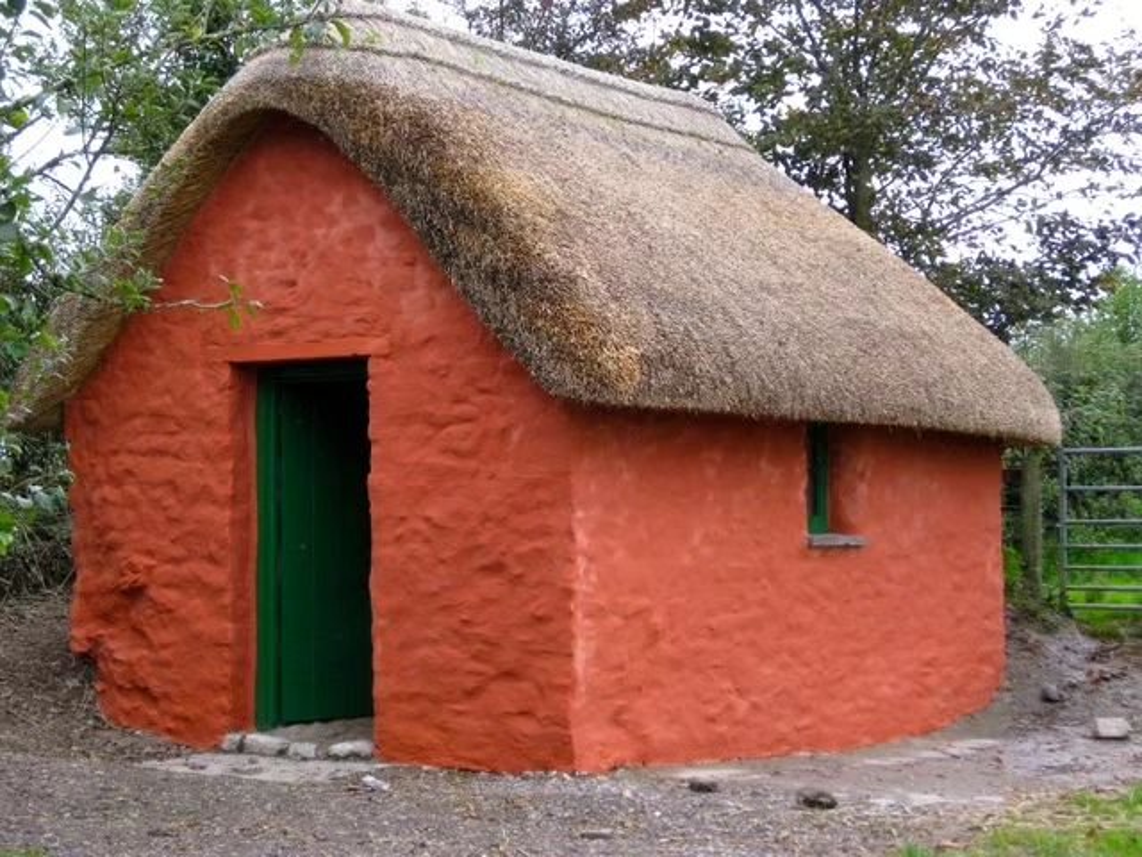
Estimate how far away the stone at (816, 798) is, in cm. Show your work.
Edges: (798, 798), (838, 801)
Physical size ≈ 17.4 cm
Size in the image = sqrt((838 - 798)^2 + (801 - 798)^2) = 40 px
Focal length ≈ 1630 px
Distance = focal length * physical size / size in the image = 1630 * 17.4 / 40 = 709.0 cm
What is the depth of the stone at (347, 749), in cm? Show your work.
Edges: (326, 750), (374, 749)
Physical size ≈ 24.8 cm
Size in the image = sqrt((374 - 326)^2 + (750 - 749)^2) = 48 px
Distance = focal length * physical size / size in the image = 1630 * 24.8 / 48 = 842.2 cm
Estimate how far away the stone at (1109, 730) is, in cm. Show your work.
Edges: (1091, 728), (1131, 729)
Physical size ≈ 24.2 cm
Size in the image = sqrt((1131 - 1091)^2 + (729 - 728)^2) = 40 px
Distance = focal length * physical size / size in the image = 1630 * 24.2 / 40 = 986.1 cm
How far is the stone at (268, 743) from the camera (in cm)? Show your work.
Edges: (242, 741), (288, 747)
Physical size ≈ 25.0 cm
Size in the image = sqrt((288 - 242)^2 + (747 - 741)^2) = 46 px
Distance = focal length * physical size / size in the image = 1630 * 25.0 / 46 = 885.9 cm
